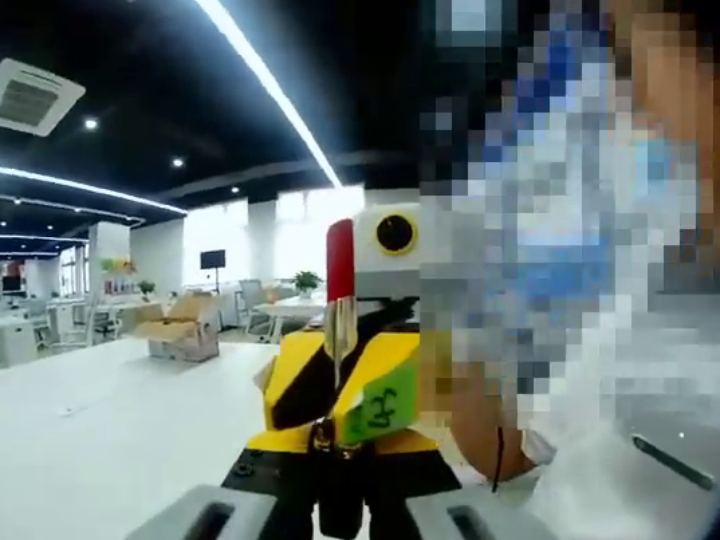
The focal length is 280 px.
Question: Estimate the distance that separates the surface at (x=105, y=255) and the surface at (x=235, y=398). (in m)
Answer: 5.33 metres

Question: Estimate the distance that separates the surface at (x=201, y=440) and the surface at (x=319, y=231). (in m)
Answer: 5.28 metres

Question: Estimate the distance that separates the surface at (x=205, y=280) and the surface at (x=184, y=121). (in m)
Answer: 3.76 metres

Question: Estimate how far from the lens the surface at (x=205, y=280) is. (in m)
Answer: 5.53 metres

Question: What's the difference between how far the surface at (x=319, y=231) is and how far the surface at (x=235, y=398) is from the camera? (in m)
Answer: 4.98 metres

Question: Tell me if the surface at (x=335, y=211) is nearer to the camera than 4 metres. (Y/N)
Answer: N

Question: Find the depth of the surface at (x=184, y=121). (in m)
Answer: 2.68 metres

